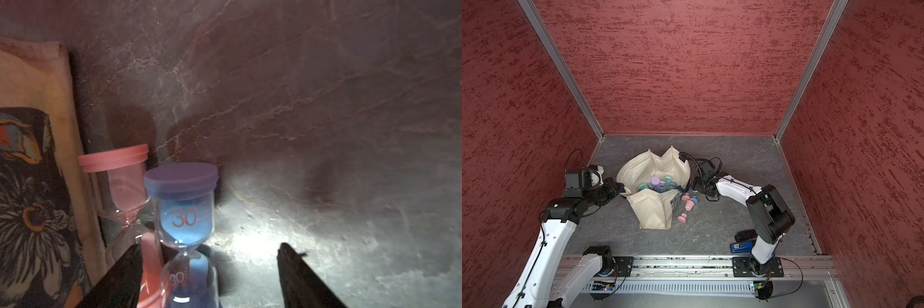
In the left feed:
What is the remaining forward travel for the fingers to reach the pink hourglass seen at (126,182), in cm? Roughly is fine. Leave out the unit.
4
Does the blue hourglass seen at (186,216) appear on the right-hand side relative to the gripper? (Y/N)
N.
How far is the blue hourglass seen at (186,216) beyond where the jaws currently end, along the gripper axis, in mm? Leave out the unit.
16
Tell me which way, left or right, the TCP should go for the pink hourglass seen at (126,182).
left
